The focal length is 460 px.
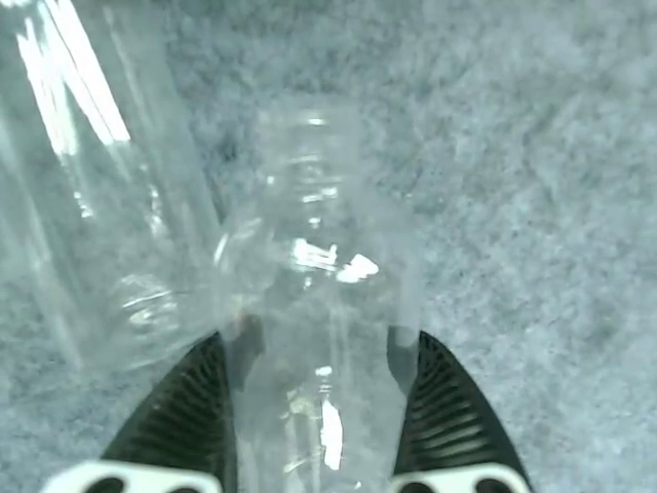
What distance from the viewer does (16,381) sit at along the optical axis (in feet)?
0.453

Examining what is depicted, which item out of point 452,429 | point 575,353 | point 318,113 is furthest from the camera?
point 575,353

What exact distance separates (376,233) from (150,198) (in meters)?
0.060

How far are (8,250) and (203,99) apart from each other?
0.069 metres

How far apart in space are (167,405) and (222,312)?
3.9cm

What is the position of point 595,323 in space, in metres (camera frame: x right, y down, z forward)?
(0.074, 0.022, 0.134)

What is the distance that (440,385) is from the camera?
0.097 m

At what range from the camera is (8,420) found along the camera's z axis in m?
0.142

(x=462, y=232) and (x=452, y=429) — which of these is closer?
(x=452, y=429)

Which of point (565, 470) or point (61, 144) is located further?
point (565, 470)

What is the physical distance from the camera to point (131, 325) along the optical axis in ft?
0.440

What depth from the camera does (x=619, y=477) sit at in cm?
15.1

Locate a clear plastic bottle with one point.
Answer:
[314, 267]

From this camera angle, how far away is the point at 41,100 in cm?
11.6

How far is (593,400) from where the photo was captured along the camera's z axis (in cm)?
14.2

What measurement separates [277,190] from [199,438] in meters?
0.058

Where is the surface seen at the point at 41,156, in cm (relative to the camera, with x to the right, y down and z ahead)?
(-7.7, -2.3, 12.0)

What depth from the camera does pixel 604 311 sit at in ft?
0.437
